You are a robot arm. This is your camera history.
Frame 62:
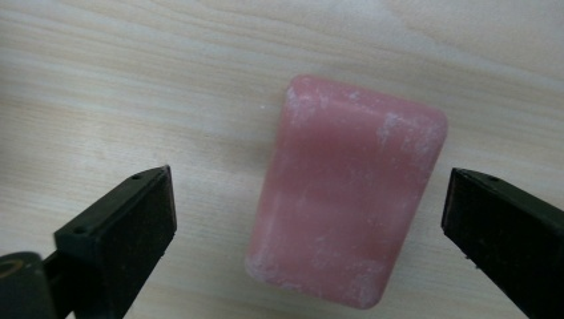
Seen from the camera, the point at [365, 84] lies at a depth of four inches.
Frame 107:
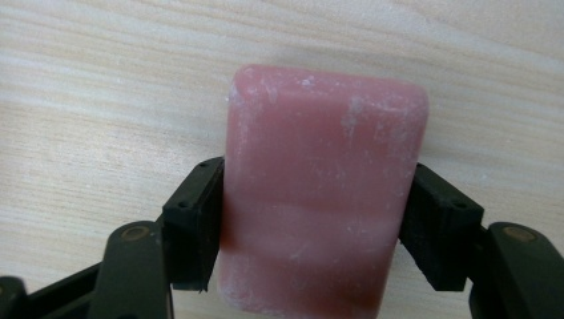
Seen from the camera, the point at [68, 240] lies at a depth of five inches.
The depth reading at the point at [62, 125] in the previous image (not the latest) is five inches.
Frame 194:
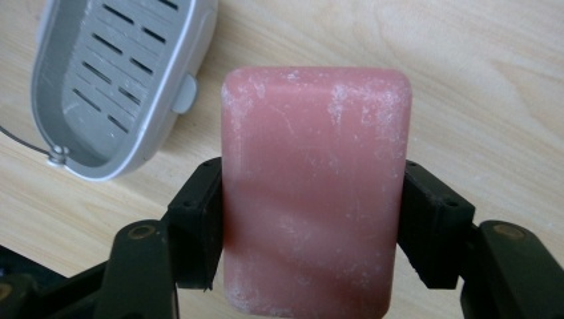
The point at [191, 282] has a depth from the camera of three inches.
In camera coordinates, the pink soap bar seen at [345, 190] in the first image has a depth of four inches.
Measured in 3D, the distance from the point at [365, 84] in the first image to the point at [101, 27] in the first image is four inches.
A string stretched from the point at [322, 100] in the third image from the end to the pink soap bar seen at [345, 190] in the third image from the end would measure one inch.
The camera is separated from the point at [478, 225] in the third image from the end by three inches.
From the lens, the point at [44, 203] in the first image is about six inches away.
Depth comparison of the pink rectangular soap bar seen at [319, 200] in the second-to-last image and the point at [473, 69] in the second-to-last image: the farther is the point at [473, 69] in the second-to-last image.
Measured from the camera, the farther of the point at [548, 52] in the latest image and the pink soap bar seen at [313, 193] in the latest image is the point at [548, 52] in the latest image.
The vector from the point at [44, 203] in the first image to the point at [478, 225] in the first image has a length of seven inches.
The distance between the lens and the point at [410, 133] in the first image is three inches.
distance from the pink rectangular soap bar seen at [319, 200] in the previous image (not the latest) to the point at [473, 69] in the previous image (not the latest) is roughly three inches
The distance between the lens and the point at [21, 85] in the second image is four inches.
